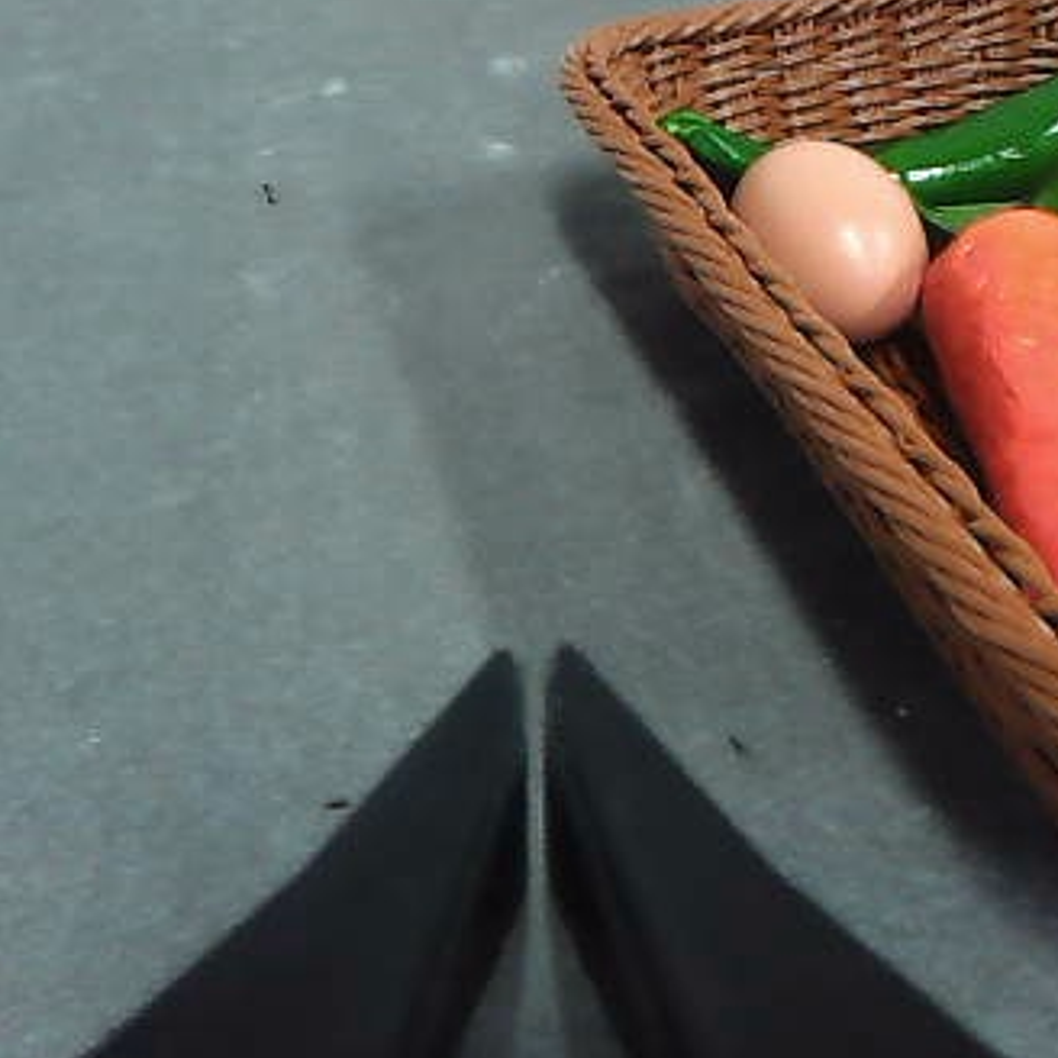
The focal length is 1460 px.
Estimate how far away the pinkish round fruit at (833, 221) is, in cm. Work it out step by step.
Real size ≈ 5.3 cm
Edges: (763, 156), (916, 299)
Size in pixels = √((916 - 763)² + (299 - 156)²) = 209 px
Depth = focal length · real size / size in pixels = 1460 · 5.3 / 209 = 37.0 cm
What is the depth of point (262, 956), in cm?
7.7
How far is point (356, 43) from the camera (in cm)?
58.1
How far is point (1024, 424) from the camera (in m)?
0.28
